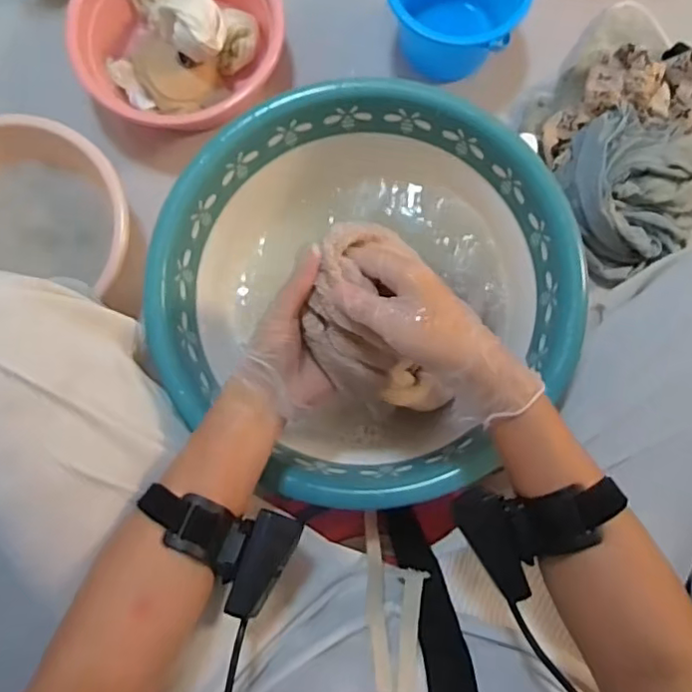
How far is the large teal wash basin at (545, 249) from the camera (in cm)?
56.6
